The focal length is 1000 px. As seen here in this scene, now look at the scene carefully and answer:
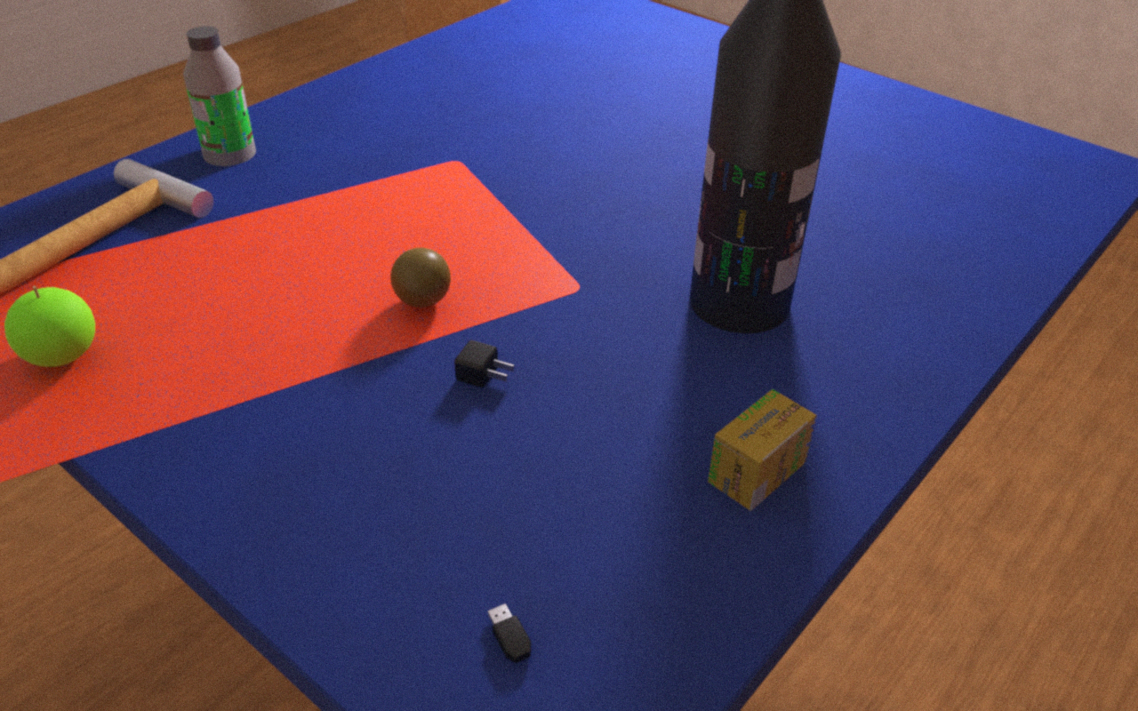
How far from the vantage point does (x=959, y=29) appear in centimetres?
319.8

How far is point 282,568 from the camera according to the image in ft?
2.15

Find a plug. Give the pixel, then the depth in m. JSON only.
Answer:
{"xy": [509, 635], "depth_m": 0.607}

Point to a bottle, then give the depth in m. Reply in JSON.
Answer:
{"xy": [217, 100], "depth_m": 1.001}

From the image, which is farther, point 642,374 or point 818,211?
point 818,211

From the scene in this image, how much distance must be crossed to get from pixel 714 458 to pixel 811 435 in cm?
7.4

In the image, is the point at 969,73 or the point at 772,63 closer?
the point at 772,63

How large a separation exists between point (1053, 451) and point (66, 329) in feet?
6.31

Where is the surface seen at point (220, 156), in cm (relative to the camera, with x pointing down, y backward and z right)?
(-20.6, -104.0, -36.1)

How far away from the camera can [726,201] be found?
2.552ft

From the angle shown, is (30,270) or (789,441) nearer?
(789,441)

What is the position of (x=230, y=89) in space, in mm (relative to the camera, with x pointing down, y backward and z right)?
(-266, -1003, -338)

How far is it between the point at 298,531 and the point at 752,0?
48.4 centimetres

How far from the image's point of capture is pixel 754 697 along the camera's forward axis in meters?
1.64

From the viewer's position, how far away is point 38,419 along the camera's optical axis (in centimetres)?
75.6

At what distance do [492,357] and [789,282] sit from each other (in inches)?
9.94

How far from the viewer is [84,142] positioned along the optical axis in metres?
3.00

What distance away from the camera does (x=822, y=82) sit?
2.335 ft

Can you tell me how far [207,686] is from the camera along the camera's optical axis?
5.374 feet
